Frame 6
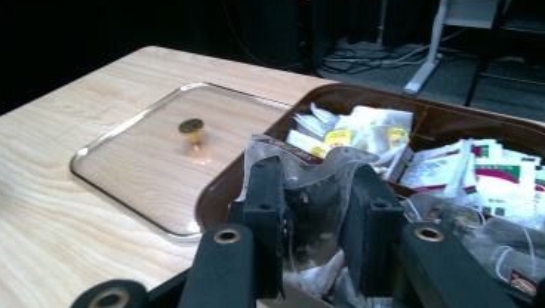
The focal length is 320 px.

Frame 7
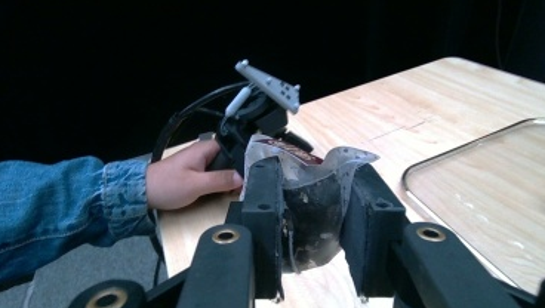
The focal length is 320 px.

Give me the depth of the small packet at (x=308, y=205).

3.7 in.

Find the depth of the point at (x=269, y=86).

11.6 in.

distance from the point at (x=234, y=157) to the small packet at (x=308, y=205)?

9.2 in.

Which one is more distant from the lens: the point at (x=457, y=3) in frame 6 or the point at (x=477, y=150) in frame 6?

The point at (x=457, y=3) in frame 6.

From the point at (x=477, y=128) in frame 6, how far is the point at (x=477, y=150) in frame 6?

1.3 in.

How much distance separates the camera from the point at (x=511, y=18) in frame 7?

51.3 in.

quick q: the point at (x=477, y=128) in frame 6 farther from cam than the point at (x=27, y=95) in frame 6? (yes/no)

No.

